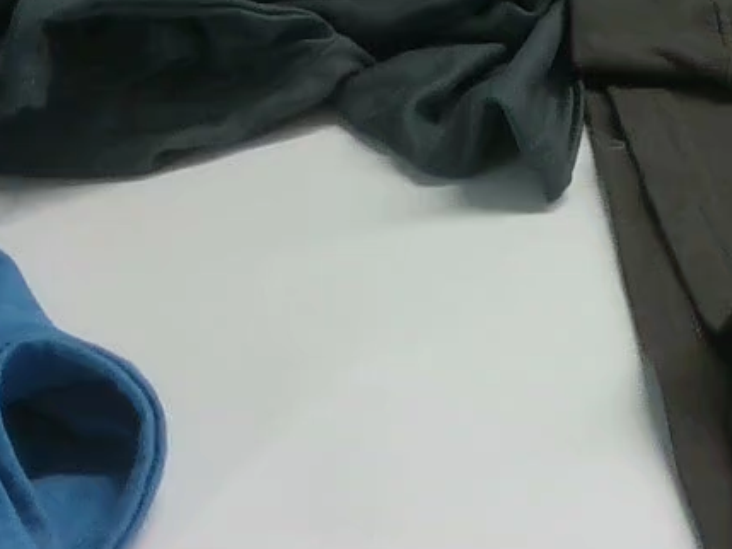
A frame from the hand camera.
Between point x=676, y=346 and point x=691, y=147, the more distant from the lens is point x=691, y=147.
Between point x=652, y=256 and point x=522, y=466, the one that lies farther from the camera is point x=652, y=256.
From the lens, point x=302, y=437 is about 398 mm away.
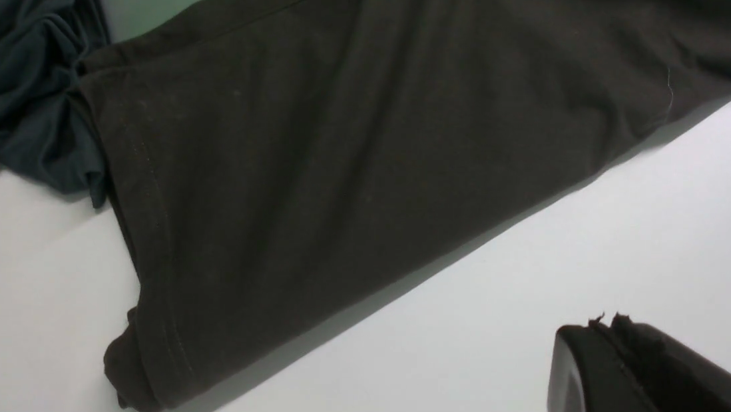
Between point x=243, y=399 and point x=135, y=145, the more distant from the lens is point x=135, y=145.
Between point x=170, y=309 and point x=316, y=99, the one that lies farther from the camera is point x=316, y=99.
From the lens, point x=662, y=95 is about 369 mm away.
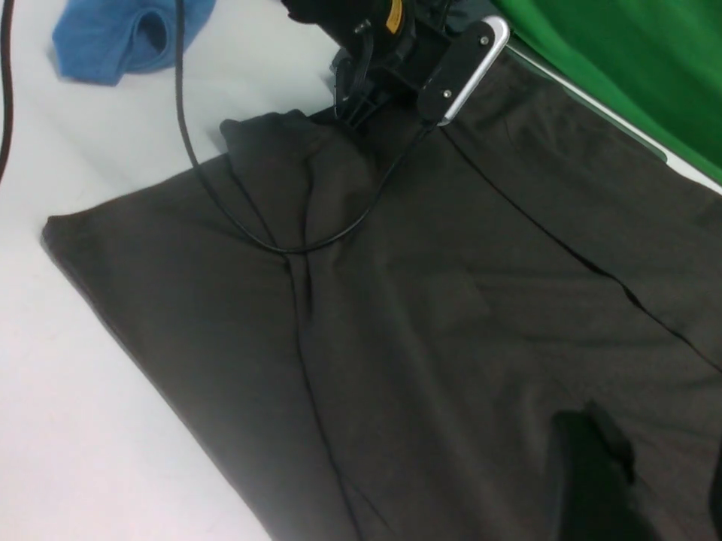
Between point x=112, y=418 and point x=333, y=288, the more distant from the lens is point x=333, y=288.
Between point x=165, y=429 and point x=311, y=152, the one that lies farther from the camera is point x=311, y=152.
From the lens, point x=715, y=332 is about 536 mm away.
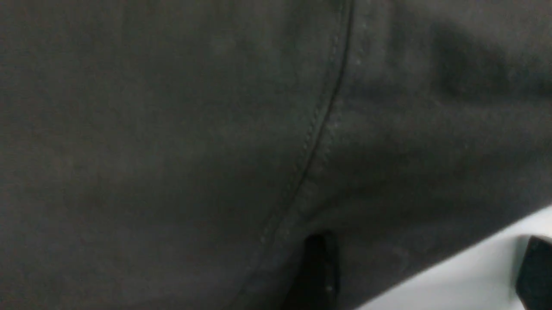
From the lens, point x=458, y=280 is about 129 mm away.
